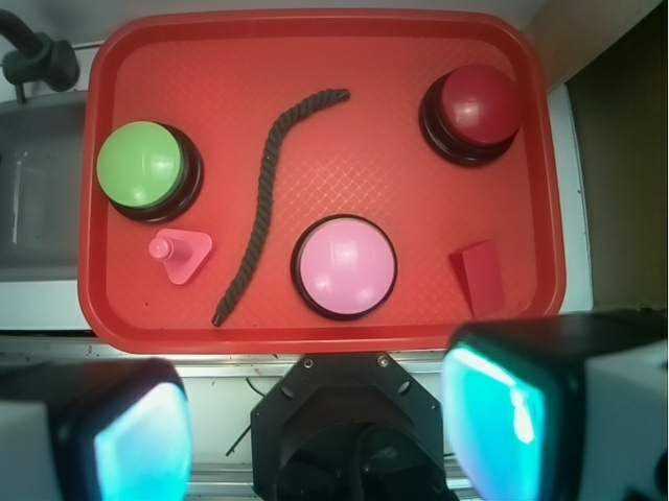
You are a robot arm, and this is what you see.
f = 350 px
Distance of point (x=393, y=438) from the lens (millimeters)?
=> Point (x=393, y=438) sits about 205 mm away.
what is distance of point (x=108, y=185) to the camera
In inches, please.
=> That's 10 in.
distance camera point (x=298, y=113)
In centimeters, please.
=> It's 29 cm away.
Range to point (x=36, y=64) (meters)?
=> Depth: 0.26 m.
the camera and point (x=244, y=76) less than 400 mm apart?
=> yes
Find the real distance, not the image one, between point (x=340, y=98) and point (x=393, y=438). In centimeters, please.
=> Around 27 cm, point to point.
